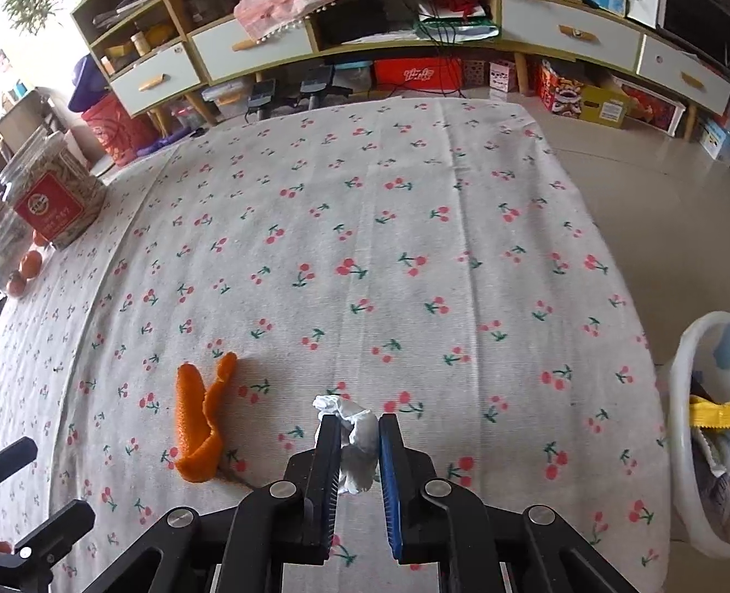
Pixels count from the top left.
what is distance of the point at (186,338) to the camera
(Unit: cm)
19.5 centimeters from the camera.
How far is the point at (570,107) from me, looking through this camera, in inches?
It's about 30.9 inches away.
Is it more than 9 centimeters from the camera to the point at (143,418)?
yes
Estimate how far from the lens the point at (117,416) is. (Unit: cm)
17.3 centimeters.
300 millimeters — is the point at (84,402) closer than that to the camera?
yes
